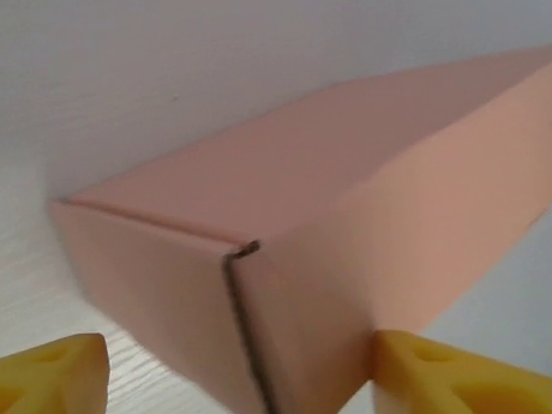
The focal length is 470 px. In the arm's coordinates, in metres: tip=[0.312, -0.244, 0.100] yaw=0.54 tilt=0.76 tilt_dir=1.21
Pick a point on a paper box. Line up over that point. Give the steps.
Paper box: pixel (252, 255)
Going straight down, the gripper lands at: (227, 358)
Gap right in the image ≈ -0.008 m (as if seen from straight overhead; perspective puts the point's pixel right of the landing spot)
Gap up in the image ≈ 0.023 m
Image right, in the arm's axes = (cos(yaw), sin(yaw)) = (cos(0.54), sin(0.54)) = (0.858, 0.514)
Image up, in the arm's axes = (-sin(yaw), cos(yaw)) = (-0.514, 0.858)
Move = gap right × image right + gap up × image up = -0.008 × (0.858, 0.514) + 0.023 × (-0.514, 0.858) = (-0.019, 0.016) m
Target = tip + move = (0.312, -0.244) + (-0.019, 0.016) = (0.293, -0.228) m
Length of the move = √((-0.019)² + 0.016²) = 0.025 m
Lined up to begin with (within 0.02 m)? 0.025 ≥ 0.02, so no
